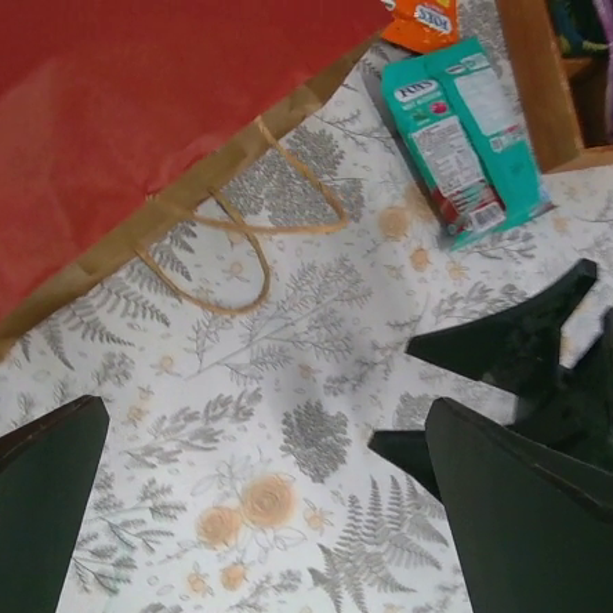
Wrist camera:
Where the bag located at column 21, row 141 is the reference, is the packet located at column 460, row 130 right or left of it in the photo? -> Right
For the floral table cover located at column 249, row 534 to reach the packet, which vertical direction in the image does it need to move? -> Up
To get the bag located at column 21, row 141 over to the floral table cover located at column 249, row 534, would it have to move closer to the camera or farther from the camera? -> Farther
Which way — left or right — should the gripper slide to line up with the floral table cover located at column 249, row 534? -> Left
